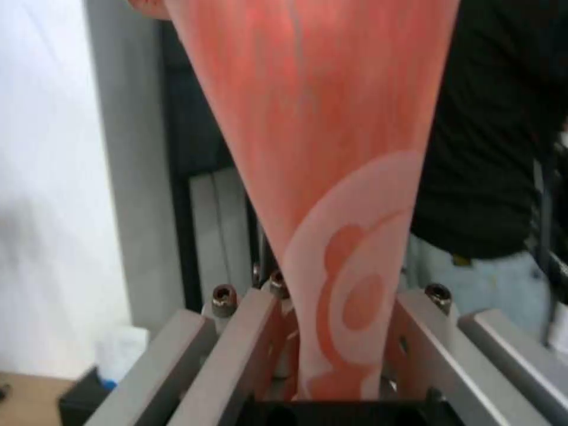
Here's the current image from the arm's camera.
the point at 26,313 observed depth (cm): 80
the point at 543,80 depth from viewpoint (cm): 63
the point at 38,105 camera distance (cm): 68
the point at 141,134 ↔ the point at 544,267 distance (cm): 110
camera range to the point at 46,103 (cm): 67
